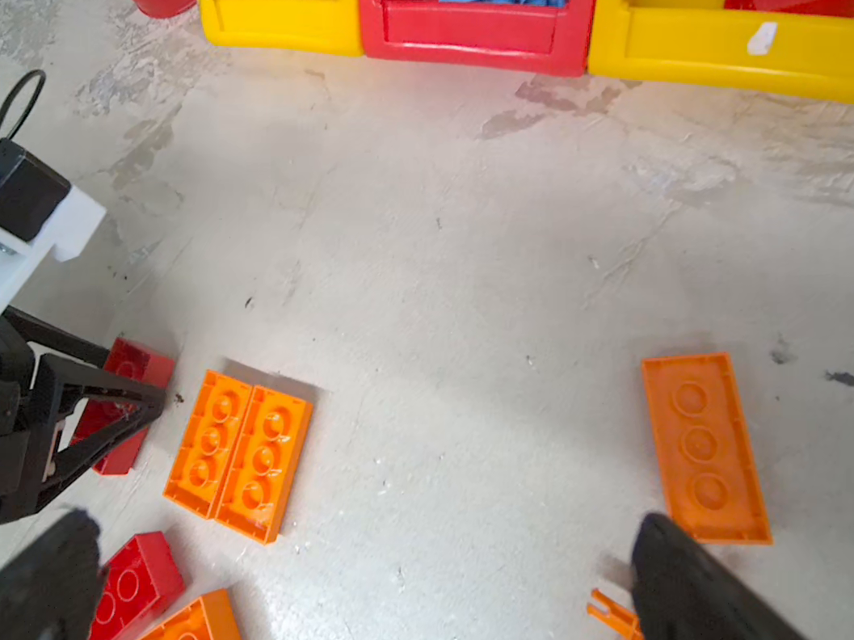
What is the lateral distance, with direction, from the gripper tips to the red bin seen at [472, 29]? Should be 5.8 centimeters right.
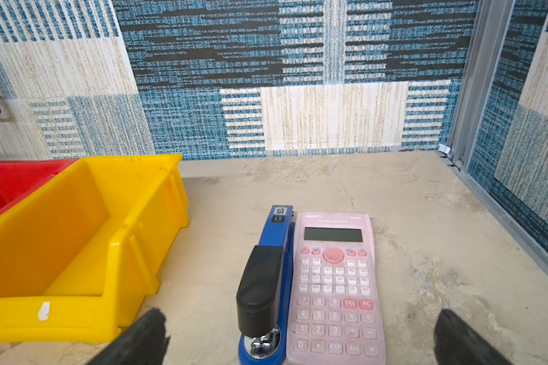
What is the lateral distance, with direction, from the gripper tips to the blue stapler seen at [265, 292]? Should be 2.2 centimeters left.
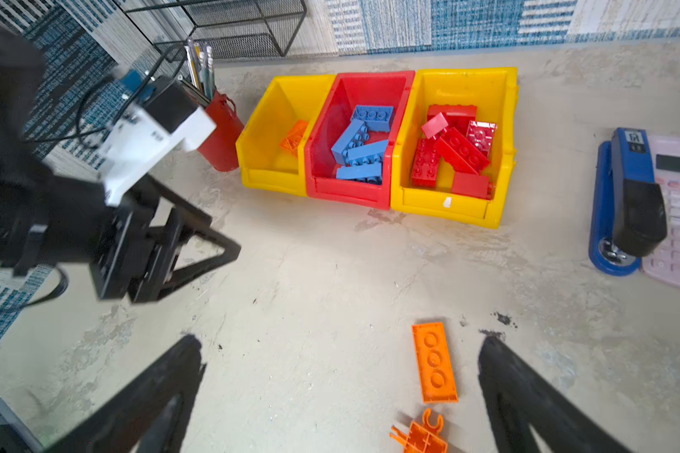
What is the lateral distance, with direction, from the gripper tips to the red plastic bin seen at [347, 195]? Should be 1.5 centimeters right.
